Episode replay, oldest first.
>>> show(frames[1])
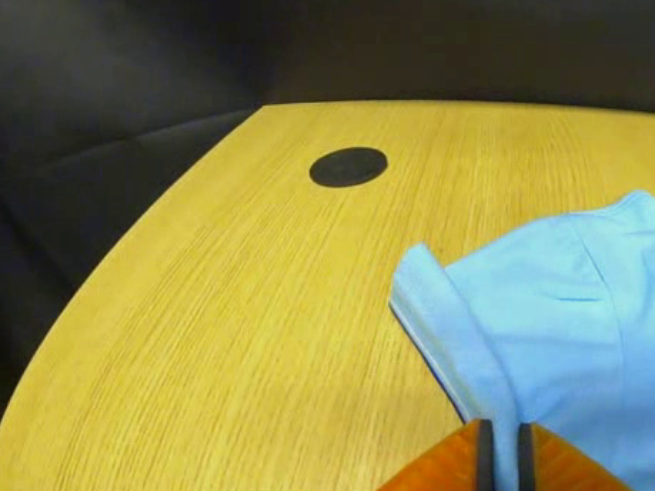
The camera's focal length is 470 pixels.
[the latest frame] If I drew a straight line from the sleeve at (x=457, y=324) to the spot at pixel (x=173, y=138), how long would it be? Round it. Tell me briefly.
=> Roughly 0.40 metres.
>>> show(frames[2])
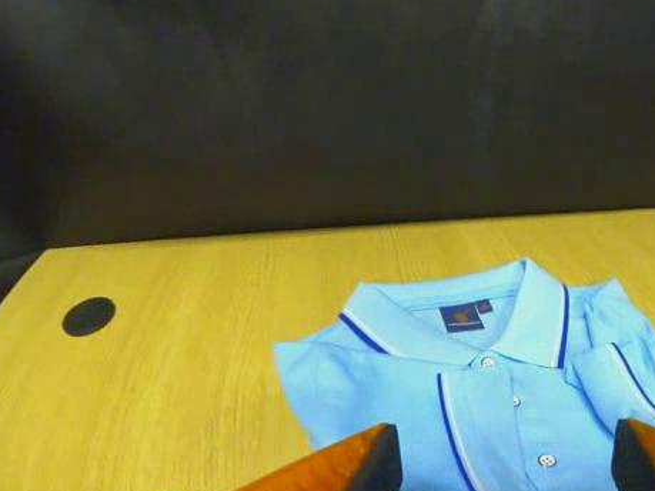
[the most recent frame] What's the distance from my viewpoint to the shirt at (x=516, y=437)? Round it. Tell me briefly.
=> The depth is 0.21 metres.
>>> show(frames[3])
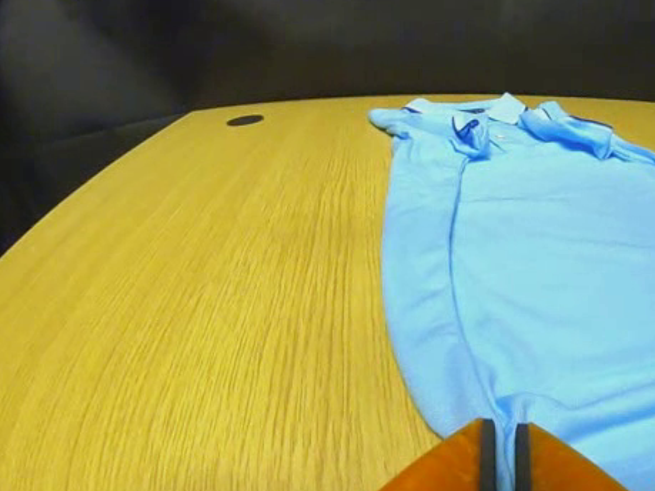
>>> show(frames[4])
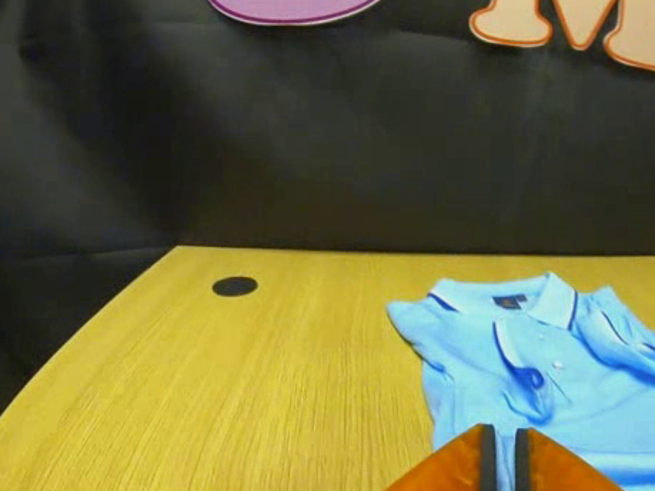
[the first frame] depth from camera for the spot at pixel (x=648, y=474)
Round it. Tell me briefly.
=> Around 0.11 metres.
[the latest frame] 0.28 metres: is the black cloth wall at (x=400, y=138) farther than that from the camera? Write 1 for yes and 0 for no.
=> 1
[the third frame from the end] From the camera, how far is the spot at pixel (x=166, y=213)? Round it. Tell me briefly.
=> Roughly 0.45 metres from the viewpoint.
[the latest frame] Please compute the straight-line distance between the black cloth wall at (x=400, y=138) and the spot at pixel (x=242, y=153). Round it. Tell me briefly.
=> Close to 0.21 metres.
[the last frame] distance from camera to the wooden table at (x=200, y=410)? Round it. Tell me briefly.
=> It's roughly 0.31 metres from the lens.
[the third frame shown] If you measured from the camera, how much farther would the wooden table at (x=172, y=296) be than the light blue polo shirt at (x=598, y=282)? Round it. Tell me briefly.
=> 0.05 metres.
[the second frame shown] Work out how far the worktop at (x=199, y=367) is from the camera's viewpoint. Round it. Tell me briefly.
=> 0.29 metres.
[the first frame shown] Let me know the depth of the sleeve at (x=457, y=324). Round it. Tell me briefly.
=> I'd say 0.17 metres.
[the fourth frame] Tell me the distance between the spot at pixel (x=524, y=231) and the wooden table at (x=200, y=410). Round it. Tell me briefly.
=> The distance is about 0.50 metres.
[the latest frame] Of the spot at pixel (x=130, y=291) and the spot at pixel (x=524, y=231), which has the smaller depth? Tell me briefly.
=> That's the spot at pixel (x=130, y=291).
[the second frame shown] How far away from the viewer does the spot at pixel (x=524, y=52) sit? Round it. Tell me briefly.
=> 0.36 metres or so.
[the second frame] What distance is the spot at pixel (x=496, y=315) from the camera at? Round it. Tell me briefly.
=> 0.31 metres or so.
